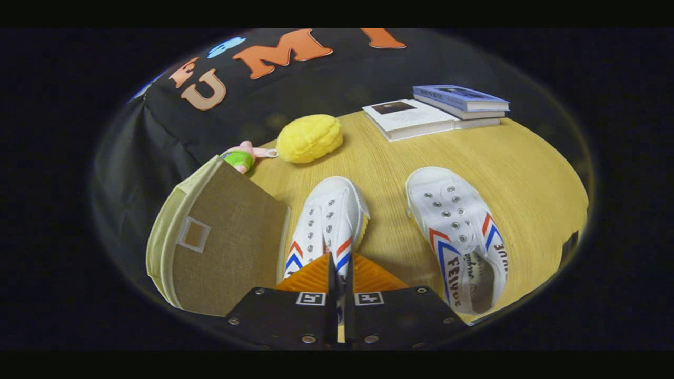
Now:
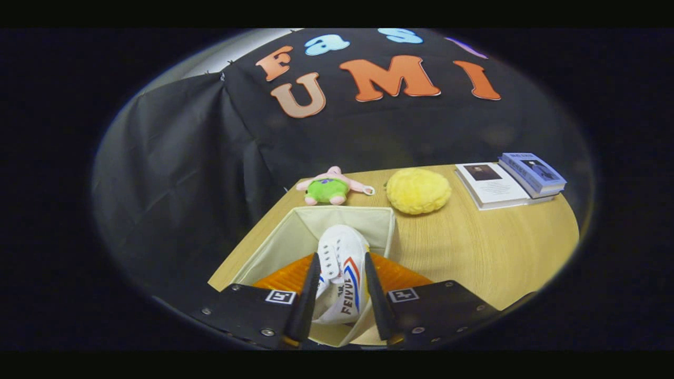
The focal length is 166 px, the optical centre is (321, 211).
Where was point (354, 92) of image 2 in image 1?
[247, 73]
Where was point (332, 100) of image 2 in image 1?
[231, 85]
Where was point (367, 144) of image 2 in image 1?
[276, 113]
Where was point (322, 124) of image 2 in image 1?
[232, 112]
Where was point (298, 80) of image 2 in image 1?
[200, 79]
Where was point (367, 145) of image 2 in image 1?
[275, 114]
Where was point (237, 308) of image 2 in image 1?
on the gripper
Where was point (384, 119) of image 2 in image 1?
[284, 84]
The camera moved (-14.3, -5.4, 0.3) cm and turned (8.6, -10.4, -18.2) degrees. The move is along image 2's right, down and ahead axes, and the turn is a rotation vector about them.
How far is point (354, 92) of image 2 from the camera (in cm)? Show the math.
Match in image 1: (247, 73)
Lens distortion: too large to triangulate
Estimated depth ≈ 47.3 cm
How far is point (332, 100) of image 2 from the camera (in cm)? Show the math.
Match in image 1: (231, 85)
Lens distortion: too large to triangulate
Estimated depth ≈ 52.3 cm
